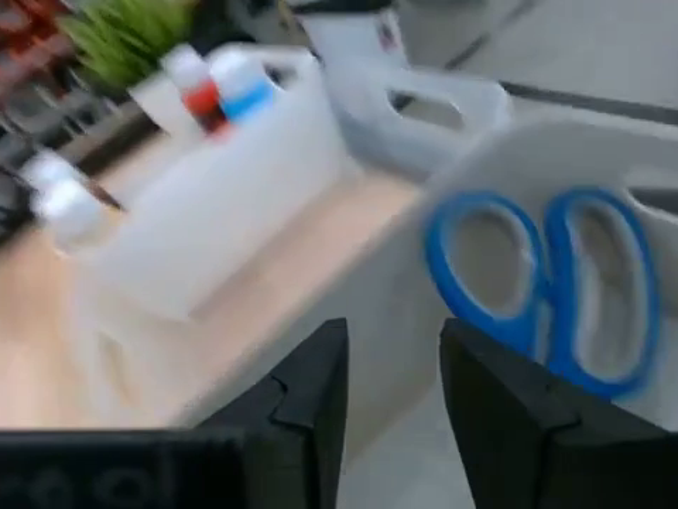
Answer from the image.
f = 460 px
* **range to the spot at pixel (52, 78):** 175.2cm
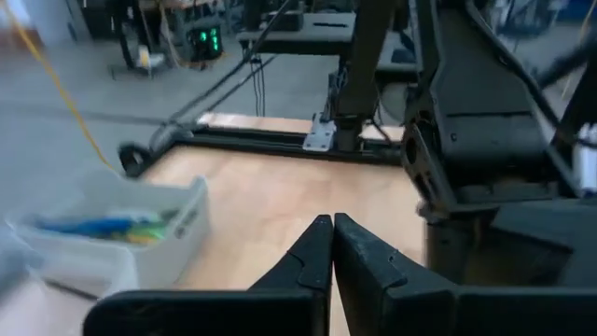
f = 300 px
* **range to the spot at pixel (450, 145):** 18.7cm
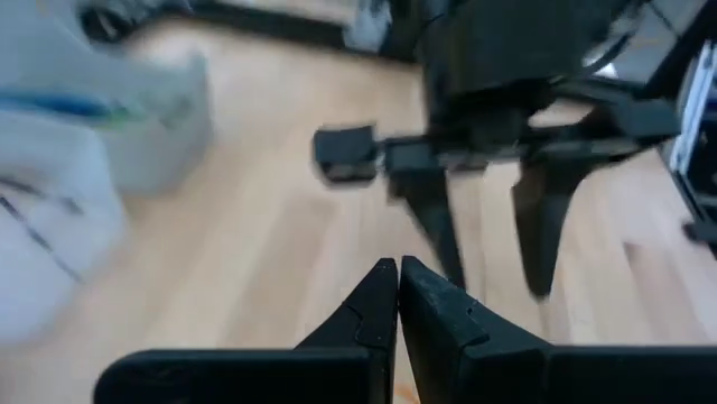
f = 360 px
* **range to the spot at pixel (610, 201):** 39.4cm
